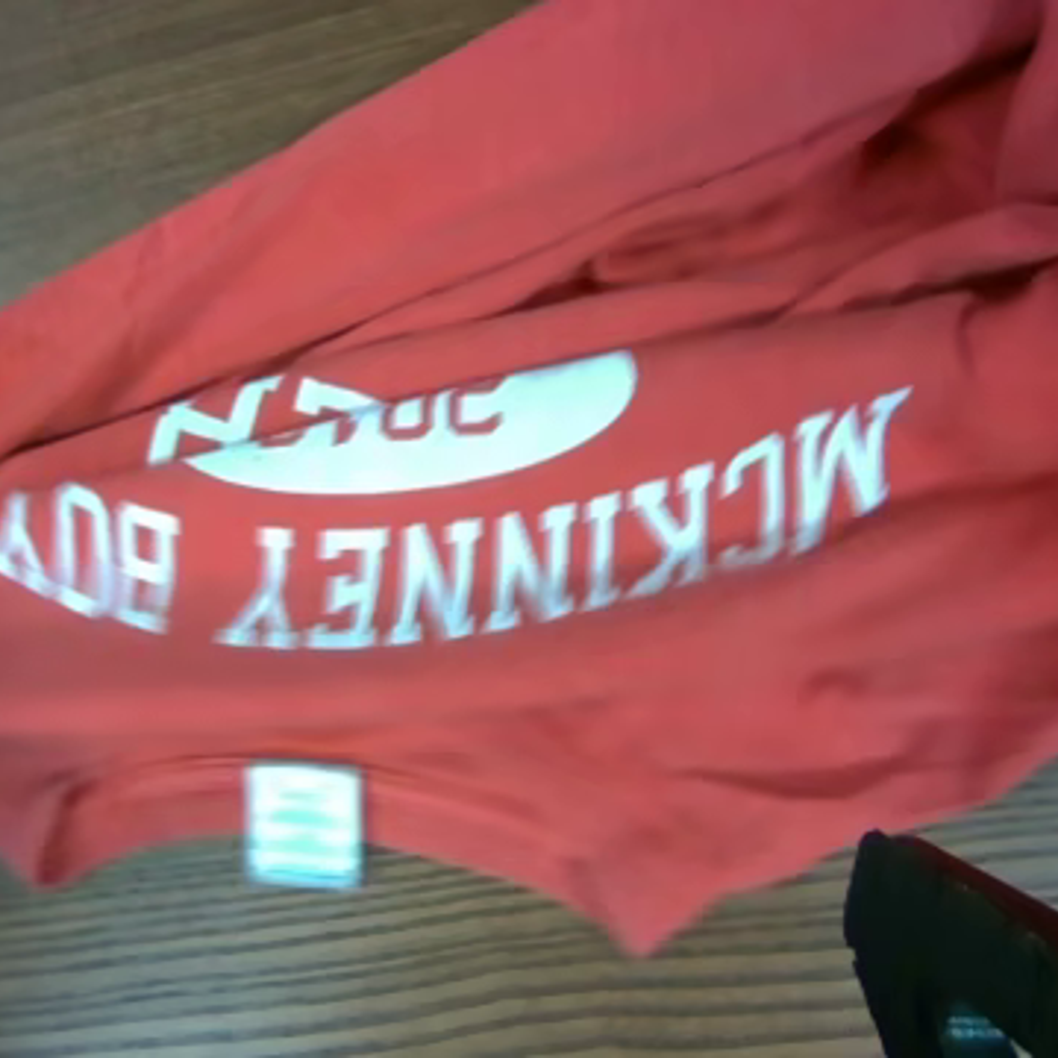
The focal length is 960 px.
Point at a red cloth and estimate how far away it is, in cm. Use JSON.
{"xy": [836, 498], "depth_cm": 26.6}
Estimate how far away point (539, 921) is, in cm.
28.6
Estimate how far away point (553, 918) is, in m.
0.285
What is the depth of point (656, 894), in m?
0.281
